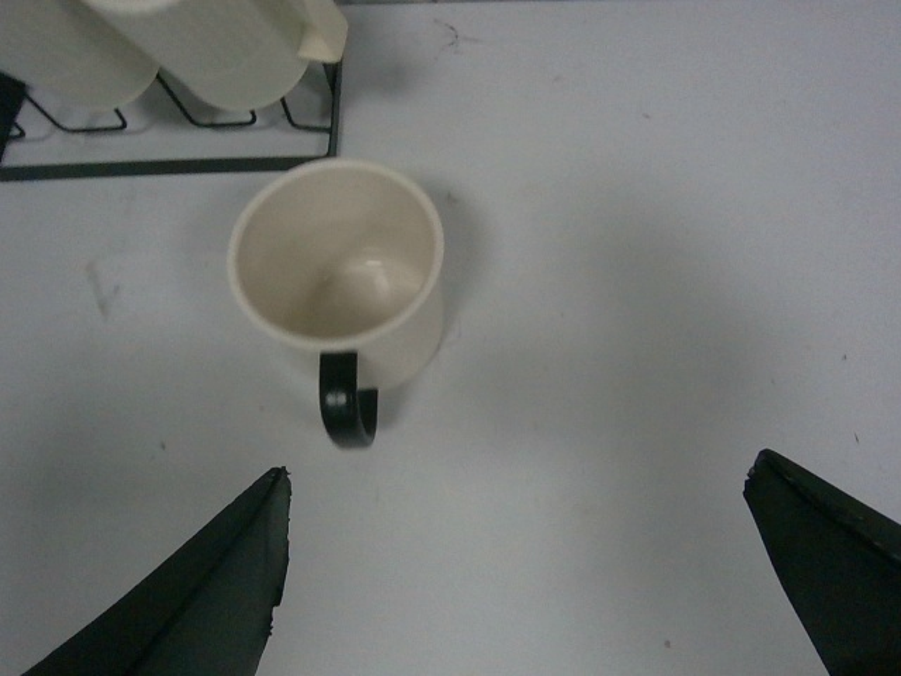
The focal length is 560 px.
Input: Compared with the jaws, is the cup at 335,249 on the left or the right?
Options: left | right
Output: left
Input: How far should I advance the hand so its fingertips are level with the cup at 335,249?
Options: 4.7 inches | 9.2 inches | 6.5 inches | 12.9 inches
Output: 9.2 inches
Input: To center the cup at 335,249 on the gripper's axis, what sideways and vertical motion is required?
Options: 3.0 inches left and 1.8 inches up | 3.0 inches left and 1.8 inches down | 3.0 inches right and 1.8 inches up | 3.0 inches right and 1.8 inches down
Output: 3.0 inches left and 1.8 inches down
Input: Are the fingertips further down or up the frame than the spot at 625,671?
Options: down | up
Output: up
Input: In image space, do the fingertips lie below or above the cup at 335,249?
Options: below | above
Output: below
